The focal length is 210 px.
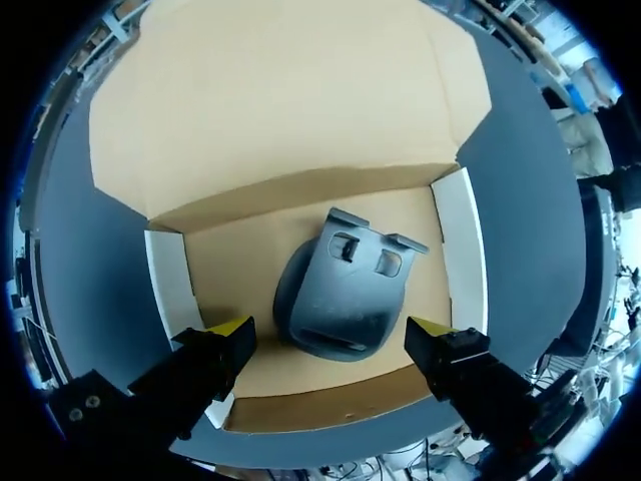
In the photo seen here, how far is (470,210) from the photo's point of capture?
0.116 m

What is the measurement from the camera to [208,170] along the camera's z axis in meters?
0.134

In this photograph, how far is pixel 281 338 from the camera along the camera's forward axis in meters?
0.137

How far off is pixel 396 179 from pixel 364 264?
0.191ft

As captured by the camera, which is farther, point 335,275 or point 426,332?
point 335,275

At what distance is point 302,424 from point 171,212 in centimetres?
15.3

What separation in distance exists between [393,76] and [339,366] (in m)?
0.262

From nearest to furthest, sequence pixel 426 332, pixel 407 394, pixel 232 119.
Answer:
pixel 426 332
pixel 407 394
pixel 232 119

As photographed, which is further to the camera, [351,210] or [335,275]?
[351,210]

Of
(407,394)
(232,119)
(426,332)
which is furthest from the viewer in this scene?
(232,119)

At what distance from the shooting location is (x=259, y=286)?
137 millimetres

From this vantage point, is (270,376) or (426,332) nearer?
(426,332)

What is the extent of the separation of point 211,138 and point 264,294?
13.0cm

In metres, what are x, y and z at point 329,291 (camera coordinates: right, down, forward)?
(0.000, 0.024, 0.117)

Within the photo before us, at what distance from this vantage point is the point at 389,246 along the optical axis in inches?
4.80

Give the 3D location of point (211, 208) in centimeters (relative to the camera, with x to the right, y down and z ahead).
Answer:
(-6.8, -2.2, 10.7)

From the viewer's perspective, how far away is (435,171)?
12.3 cm

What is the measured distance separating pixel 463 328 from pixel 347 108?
0.200m

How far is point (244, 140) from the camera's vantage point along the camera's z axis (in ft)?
0.448

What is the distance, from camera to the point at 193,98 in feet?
0.431

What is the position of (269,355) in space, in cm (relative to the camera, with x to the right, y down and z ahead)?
(-4.4, 7.9, 13.7)

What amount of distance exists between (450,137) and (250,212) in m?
0.182

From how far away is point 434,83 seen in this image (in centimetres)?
15.4
